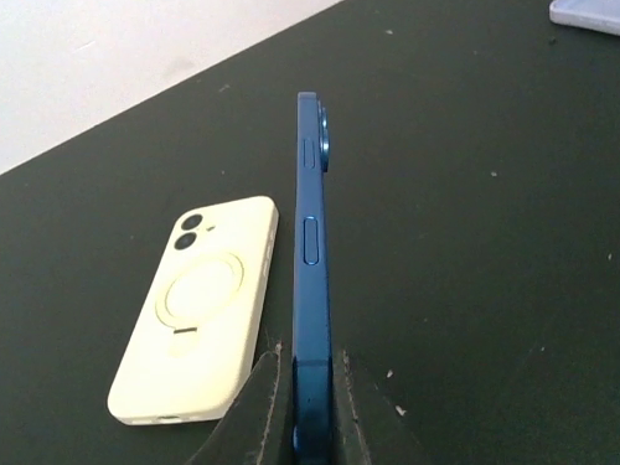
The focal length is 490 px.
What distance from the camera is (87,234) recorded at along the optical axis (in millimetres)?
391

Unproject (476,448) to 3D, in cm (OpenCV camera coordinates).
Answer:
(6.3, 8.2, 18.8)

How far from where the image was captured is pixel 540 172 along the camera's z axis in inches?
10.87

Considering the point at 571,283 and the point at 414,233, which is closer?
the point at 571,283

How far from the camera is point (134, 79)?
1.842ft

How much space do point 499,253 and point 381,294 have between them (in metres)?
0.063

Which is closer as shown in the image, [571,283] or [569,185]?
[571,283]

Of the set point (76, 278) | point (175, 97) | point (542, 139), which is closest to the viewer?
point (542, 139)

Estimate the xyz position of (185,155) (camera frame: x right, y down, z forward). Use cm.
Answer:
(-11.1, -6.8, 43.0)

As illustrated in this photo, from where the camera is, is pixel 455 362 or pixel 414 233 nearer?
pixel 455 362

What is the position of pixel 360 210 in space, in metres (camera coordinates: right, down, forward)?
(0.031, -0.014, 0.302)

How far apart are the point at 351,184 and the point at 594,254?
0.488 feet

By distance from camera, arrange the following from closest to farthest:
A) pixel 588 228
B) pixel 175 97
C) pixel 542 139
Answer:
pixel 588 228 → pixel 542 139 → pixel 175 97

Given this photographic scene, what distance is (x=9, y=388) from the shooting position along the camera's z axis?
11.66 inches

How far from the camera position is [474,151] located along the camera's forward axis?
30.7 centimetres

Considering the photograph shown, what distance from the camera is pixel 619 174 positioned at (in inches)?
10.08

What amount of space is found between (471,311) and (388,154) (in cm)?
14.0

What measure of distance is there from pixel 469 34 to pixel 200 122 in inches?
10.27

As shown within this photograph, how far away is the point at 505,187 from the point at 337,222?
0.099 m

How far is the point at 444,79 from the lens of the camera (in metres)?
0.378

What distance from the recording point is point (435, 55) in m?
0.412

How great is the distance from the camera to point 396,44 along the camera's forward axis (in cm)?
45.0

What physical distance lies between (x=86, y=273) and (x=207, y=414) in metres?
0.178
